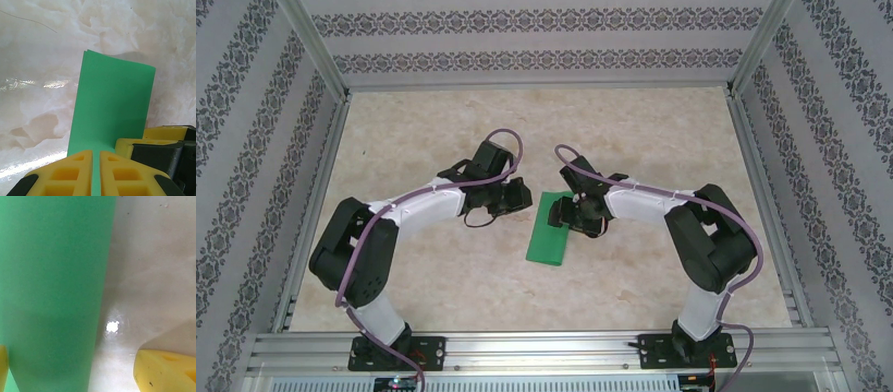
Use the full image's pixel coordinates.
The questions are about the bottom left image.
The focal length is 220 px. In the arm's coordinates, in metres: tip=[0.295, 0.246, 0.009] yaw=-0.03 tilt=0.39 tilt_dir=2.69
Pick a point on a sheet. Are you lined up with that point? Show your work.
Sheet: at (24, 248)
Spot straight below the gripper: (75, 355)
Error right in the picture ~ -0.015 m
Error up in the picture ~ 0.048 m
Picture right, in the arm's axes = (cos(yaw), sin(yaw)) = (cos(-0.03), sin(-0.03)) = (1.000, -0.030)
Picture up, in the arm's axes = (-sin(yaw), cos(yaw)) = (0.030, 1.000)
Move = error right * picture right + error up * picture up = -0.015 * (1.000, -0.030) + 0.048 * (0.030, 1.000) = (-0.014, 0.048) m
Goal = tip + move = (0.295, 0.246) + (-0.014, 0.048) = (0.281, 0.294) m
Distance to move = sqrt((-0.014)**2 + 0.048**2) = 0.050 m
Lined up (within 0.02 m)? 0.050 >= 0.02, so no
